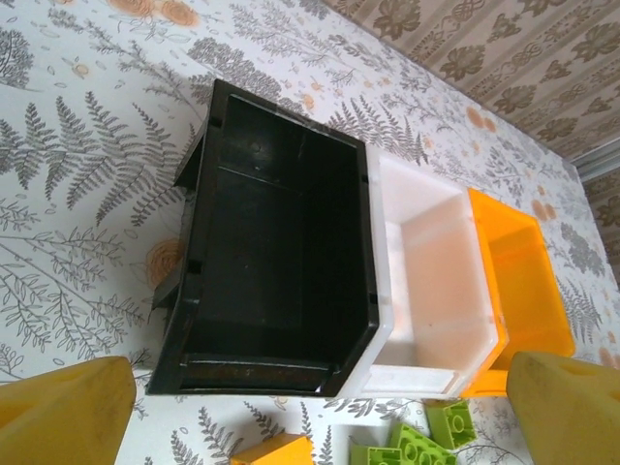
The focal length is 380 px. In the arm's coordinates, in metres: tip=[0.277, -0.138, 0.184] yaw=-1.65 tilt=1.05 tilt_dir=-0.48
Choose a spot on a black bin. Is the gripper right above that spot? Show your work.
Black bin: at (269, 294)
Spot straight below the gripper: (159, 403)
Gap right in the picture ≈ 0.066 m
Gap up in the picture ≈ 0.076 m
Picture right, in the arm's axes = (cos(yaw), sin(yaw)) = (cos(-1.65), sin(-1.65)) = (-0.079, -0.997)
Picture up, in the arm's axes = (-sin(yaw), cos(yaw)) = (0.997, -0.079)
Move = gap right * picture right + gap up * picture up = 0.066 * (-0.079, -0.997) + 0.076 * (0.997, -0.079) = (0.071, -0.072) m
Target = tip + move = (0.277, -0.138) + (0.071, -0.072) = (0.348, -0.210) m
Length of the move = sqrt(0.071^2 + (-0.072)^2) = 0.101 m
Lined up (within 0.02 m)? 0.101 >= 0.02, so no
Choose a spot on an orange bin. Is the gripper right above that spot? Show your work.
Orange bin: at (526, 299)
Spot straight below the gripper: (159, 403)
Gap right in the picture ≈ 0.357 m
Gap up in the picture ≈ 0.107 m
Picture right, in the arm's axes = (cos(yaw), sin(yaw)) = (cos(-1.65), sin(-1.65)) = (-0.079, -0.997)
Picture up, in the arm's axes = (-sin(yaw), cos(yaw)) = (0.997, -0.079)
Move = gap right * picture right + gap up * picture up = 0.357 * (-0.079, -0.997) + 0.107 * (0.997, -0.079) = (0.078, -0.364) m
Target = tip + move = (0.277, -0.138) + (0.078, -0.364) = (0.355, -0.502) m
Length of the move = sqrt(0.078^2 + (-0.364)^2) = 0.372 m
Lined up (within 0.02 m)? 0.372 >= 0.02, so no
